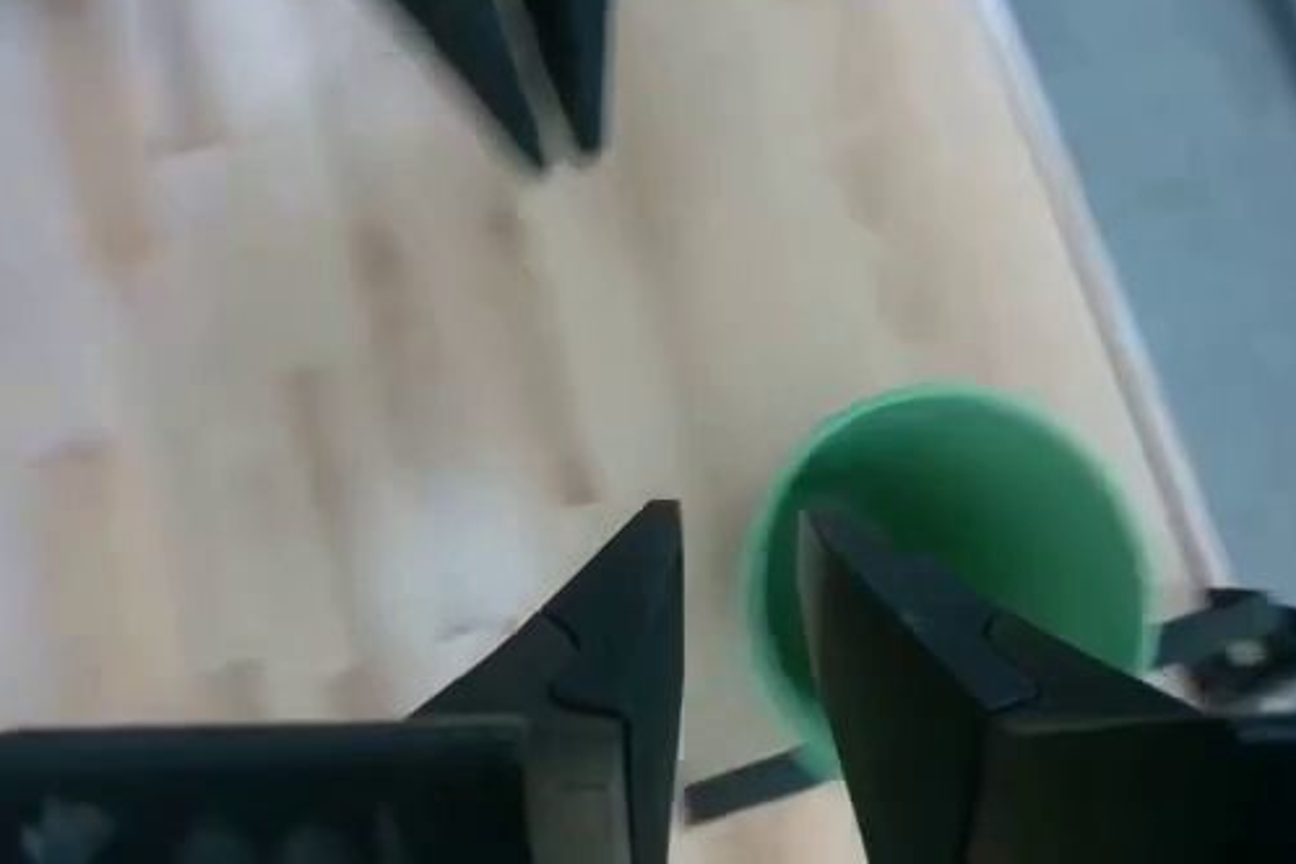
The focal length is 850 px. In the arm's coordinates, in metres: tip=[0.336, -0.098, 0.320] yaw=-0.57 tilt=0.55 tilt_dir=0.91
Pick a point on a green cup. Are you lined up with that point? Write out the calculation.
Green cup: pixel (977, 485)
Going straight down, the gripper lands at: (662, 554)
Offset right in the image: about 0.071 m
Offset up in the image: about 0.016 m
Image right, in the arm's axes = (cos(yaw), sin(yaw)) = (cos(-0.57), sin(-0.57)) = (0.842, -0.540)
Image up, in the arm's axes = (-sin(yaw), cos(yaw)) = (0.540, 0.842)
Move = offset right * image right + offset up * image up = 0.071 * (0.842, -0.540) + 0.016 * (0.540, 0.842) = (0.068, -0.025) m
New position = tip + move = (0.336, -0.098) + (0.068, -0.025) = (0.404, -0.123) m
Length of the move = sqrt(0.068^2 + (-0.025)^2) = 0.072 m
Lined up (within 0.02 m)? 0.072 >= 0.02, so no
